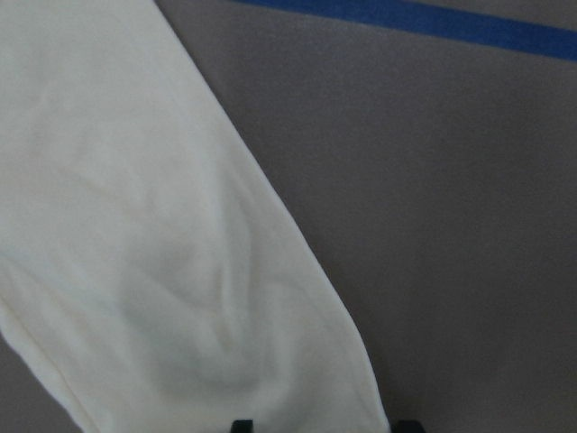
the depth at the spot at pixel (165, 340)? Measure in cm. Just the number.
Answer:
15.3
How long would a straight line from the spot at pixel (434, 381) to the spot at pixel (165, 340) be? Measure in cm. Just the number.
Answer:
10.0
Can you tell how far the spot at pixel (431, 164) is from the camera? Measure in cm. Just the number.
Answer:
14.8
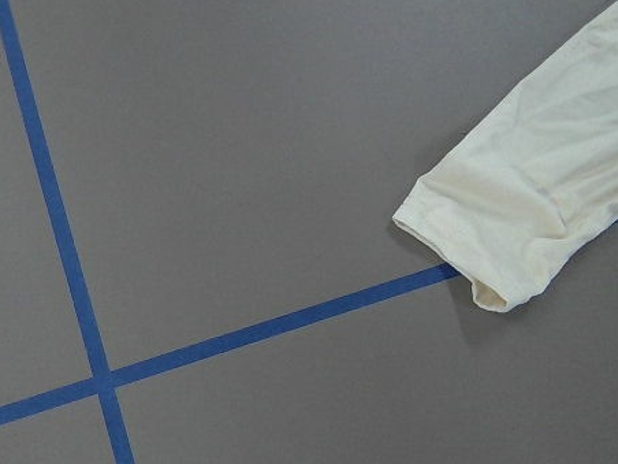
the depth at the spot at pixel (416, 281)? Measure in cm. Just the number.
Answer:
39.0
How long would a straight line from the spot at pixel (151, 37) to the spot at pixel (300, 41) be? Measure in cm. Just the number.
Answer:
9.6
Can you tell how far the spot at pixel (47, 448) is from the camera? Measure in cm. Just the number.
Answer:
34.7
